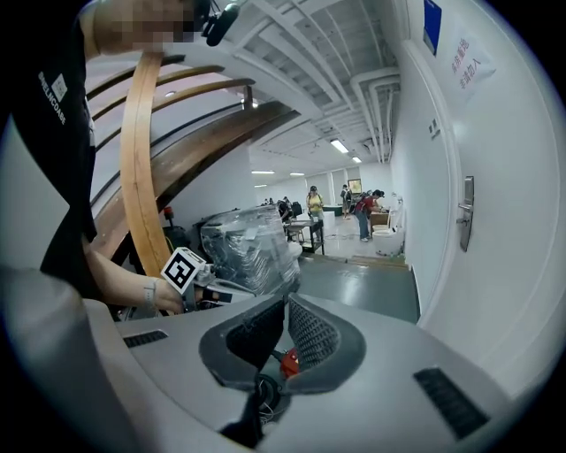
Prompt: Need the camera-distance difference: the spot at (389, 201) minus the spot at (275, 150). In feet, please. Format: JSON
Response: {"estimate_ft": 2.4}

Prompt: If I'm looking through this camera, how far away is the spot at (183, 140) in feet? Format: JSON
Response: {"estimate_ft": 2.2}

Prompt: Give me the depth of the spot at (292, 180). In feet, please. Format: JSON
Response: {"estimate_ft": 17.3}

